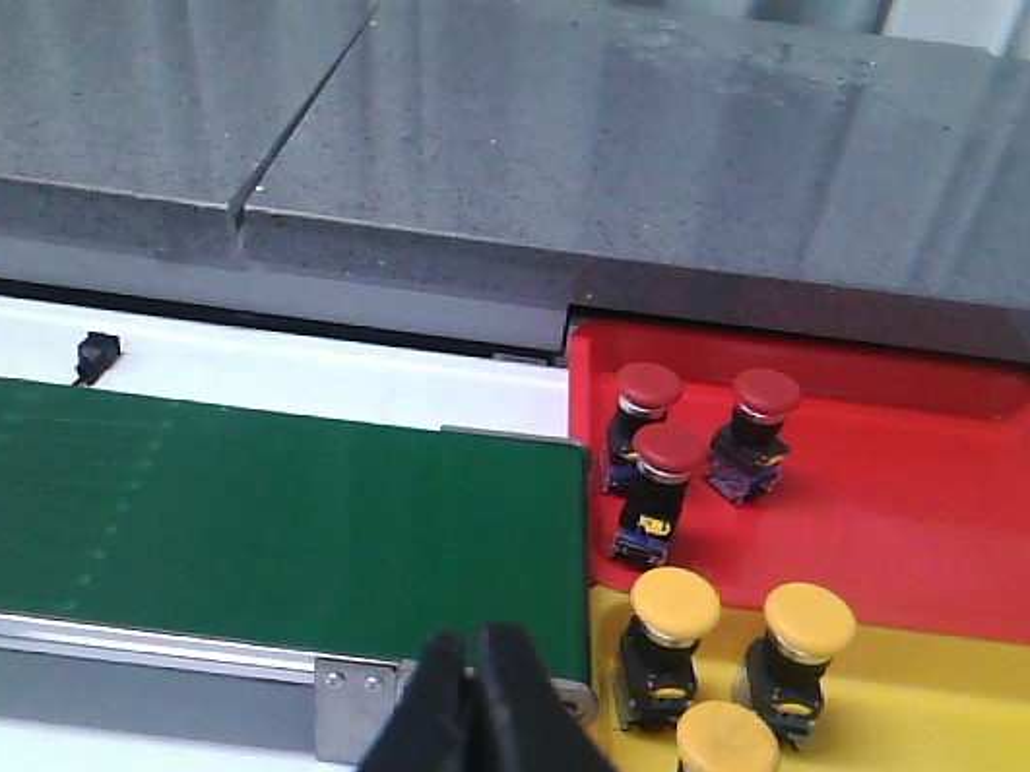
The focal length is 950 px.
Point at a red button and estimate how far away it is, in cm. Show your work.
Location: (652, 386)
Opposite edges: (619, 386), (681, 386)
Size in pixels = 681 - 619 = 62 px
Actual size ≈ 3.5 cm
Depth = focal length · actual size / size in pixels = 950 · 3.5 / 62 = 53.6 cm
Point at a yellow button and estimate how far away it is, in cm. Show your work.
Location: (730, 751)
Opposite edges: (679, 748), (778, 748)
Size in pixels = 778 - 679 = 99 px
Actual size ≈ 3.6 cm
Depth = focal length · actual size / size in pixels = 950 · 3.6 / 99 = 34.5 cm
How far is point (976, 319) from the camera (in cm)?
60.5
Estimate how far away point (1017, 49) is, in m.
1.073
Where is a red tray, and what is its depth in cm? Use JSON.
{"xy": [932, 499], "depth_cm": 58.8}
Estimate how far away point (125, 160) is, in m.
0.648
